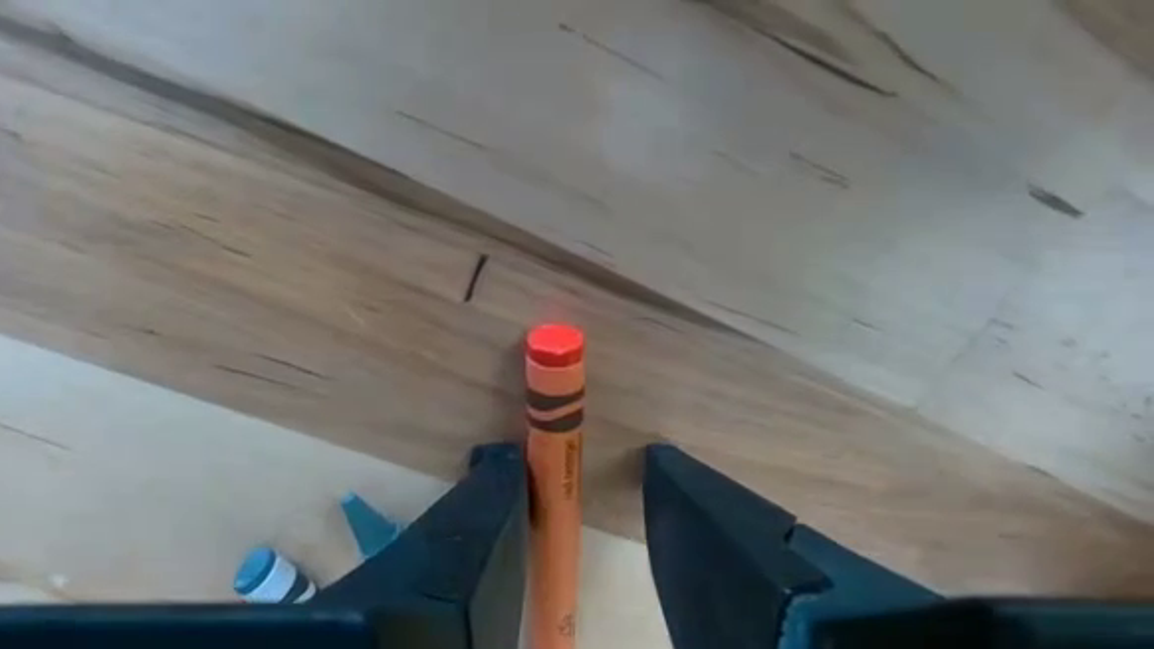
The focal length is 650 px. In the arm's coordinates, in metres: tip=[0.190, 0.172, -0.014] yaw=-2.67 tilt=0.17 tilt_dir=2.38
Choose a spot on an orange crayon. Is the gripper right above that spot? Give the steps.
Orange crayon: at (556, 340)
Going straight down, the gripper lands at: (594, 465)
Error right in the picture ≈ -0.008 m
Error up in the picture ≈ 0.026 m
Picture right, in the arm's axes = (cos(yaw), sin(yaw)) = (cos(-2.67), sin(-2.67)) = (-0.891, -0.454)
Picture up, in the arm's axes = (-sin(yaw), cos(yaw)) = (0.454, -0.891)
Move = error right × picture right + error up × picture up = -0.008 × (-0.891, -0.454) + 0.026 × (0.454, -0.891) = (0.019, -0.020) m
Target = tip + move = (0.190, 0.172) + (0.019, -0.020) = (0.209, 0.152) m
Distance to move = √(0.019² + (-0.020)²) = 0.028 m
Lined up (within 0.02 m)? 0.028 ≥ 0.02, so no
